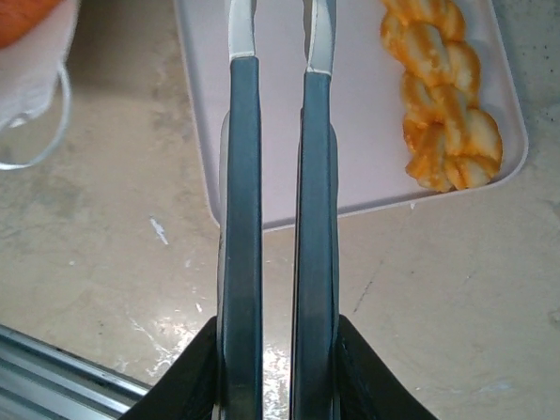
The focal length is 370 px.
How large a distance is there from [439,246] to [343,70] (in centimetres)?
17.5

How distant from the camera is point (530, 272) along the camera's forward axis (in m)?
0.29

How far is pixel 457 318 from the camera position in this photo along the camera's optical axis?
0.984ft

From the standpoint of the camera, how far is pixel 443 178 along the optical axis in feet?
0.92

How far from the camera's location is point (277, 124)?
34.2 centimetres

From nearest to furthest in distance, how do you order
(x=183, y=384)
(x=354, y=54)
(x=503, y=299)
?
1. (x=183, y=384)
2. (x=503, y=299)
3. (x=354, y=54)

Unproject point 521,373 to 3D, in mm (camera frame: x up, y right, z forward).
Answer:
(-127, 187, 287)

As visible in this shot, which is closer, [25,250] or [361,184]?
[361,184]

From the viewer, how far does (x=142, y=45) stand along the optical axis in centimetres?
38.5

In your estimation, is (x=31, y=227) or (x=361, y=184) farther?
(x=31, y=227)

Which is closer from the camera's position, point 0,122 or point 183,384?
point 183,384

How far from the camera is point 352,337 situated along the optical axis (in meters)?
0.08

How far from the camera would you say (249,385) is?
6.1 centimetres

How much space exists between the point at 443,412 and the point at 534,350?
0.09 metres

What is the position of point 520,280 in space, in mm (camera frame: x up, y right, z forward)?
(-55, 189, 291)

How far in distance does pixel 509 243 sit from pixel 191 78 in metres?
0.32

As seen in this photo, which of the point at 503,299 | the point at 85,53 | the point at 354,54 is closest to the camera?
the point at 503,299

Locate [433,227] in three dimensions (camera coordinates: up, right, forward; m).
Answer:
(-0.015, 0.128, 0.308)

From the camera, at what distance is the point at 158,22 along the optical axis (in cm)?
38.2

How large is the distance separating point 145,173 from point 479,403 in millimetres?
363

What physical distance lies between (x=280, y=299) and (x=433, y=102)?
0.21m

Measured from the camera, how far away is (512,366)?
0.29 metres

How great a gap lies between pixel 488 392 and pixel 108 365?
351 mm
